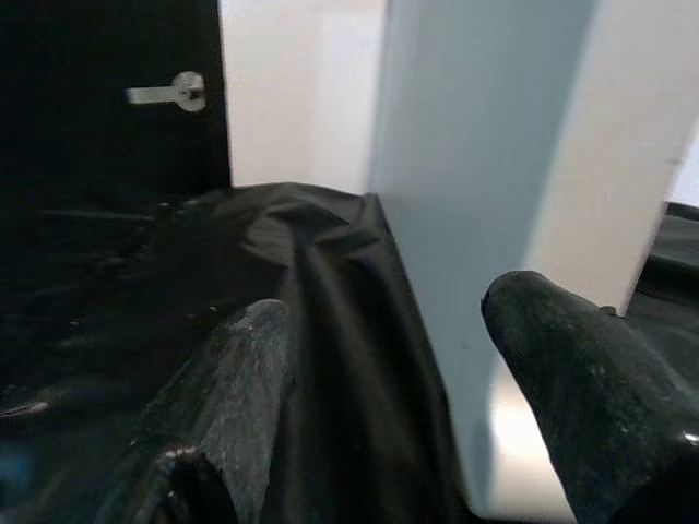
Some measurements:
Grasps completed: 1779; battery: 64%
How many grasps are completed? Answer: 1779 grasps are completed.
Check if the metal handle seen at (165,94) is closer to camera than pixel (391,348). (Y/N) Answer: N
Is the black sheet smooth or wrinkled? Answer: The black sheet is wrinkled.
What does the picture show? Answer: Two dark gripper fingers reach toward a black sheet beside a pale wall or pillar, with a dark door and a silver lever handle behind.
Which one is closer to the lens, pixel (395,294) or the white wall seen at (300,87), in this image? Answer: pixel (395,294)
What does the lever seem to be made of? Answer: It seems to be made of silver-coloured metal.
